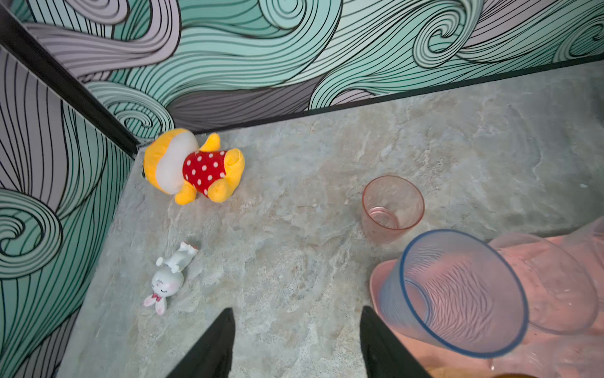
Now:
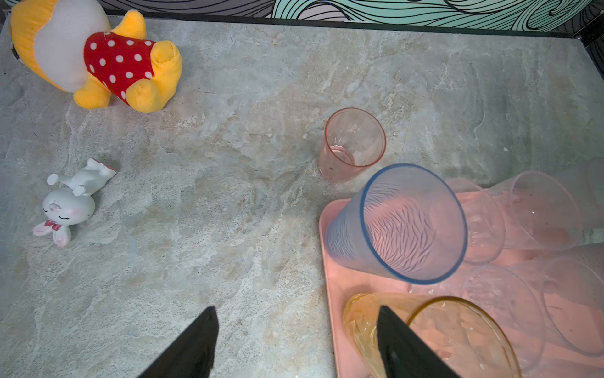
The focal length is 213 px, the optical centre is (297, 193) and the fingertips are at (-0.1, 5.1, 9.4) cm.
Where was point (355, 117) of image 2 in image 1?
[390, 182]
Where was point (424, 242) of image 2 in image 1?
[484, 306]
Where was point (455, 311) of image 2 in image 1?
out of view
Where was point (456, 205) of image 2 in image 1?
[505, 267]
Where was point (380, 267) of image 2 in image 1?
[430, 337]
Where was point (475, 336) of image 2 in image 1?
out of view
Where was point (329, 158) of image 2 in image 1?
[368, 223]
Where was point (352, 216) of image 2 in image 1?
[396, 283]
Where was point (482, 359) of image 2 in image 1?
out of view
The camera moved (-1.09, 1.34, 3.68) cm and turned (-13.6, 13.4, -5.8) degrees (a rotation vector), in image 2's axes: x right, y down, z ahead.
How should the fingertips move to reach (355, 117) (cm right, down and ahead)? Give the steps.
Match in image 1: (390, 182)
Lens distortion: small, but non-square pixels can throw off triangulation
Depth ≈ 26.4 cm
Right of the camera ≈ 7.1 cm
Down from the camera ≈ -8.9 cm
Offset = (right, down, depth) - fingertips = (7.1, -8.9, 26.4) - (-0.1, 5.1, 9.4) = (7.2, -14.0, 17.0) cm
Between the fingers? no
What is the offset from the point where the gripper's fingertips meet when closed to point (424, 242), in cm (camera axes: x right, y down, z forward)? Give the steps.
Match in image 1: (484, 306)
Lens distortion: small
Corrected for the turn = (484, 306) rotated by (13.6, -13.4, 5.8) degrees = (392, 248)
Disparity in x = 392 - 424 = -32 px
Pixels from centre = 392 - 297 = 95 px
Depth = (focal length · move right - pixels from centre · move ahead) / disparity = (213 · (-1.09) - 95 · 3.68) / (-32) = (-232.17 - 349.6) / (-32) = -581.77 / (-32) = 18.2 cm
Right of the camera ≈ 10.9 cm
Down from the camera ≈ 3.9 cm
Offset = (right, down, depth) - fingertips = (10.9, 3.9, 18.2) - (-0.1, 5.1, 9.4) = (11.0, -1.2, 8.8) cm
Between the fingers? no
